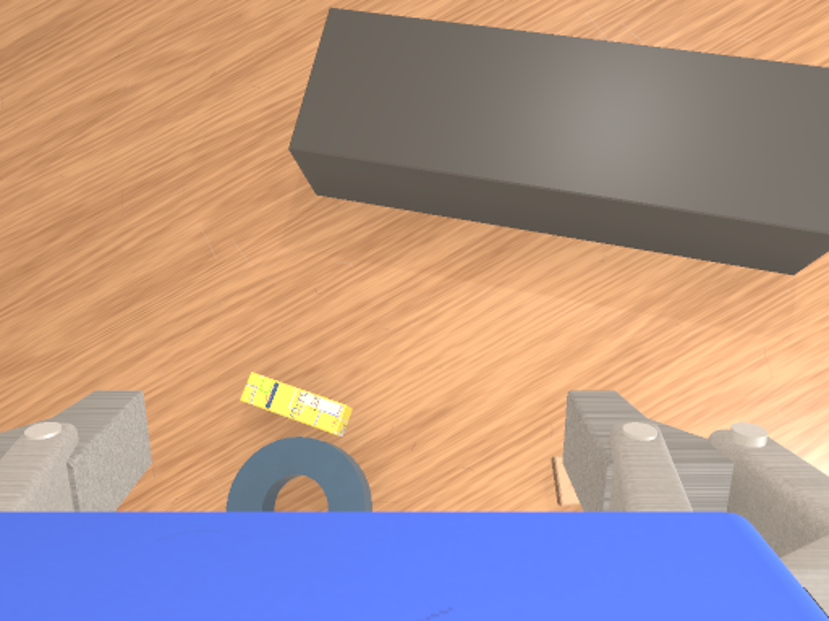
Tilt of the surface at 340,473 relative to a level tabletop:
0°
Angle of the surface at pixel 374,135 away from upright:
90°
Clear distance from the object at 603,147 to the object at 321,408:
106 millimeters
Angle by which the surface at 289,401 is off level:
0°
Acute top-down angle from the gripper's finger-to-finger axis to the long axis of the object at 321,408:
19°
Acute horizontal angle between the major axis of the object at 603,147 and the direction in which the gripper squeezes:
13°
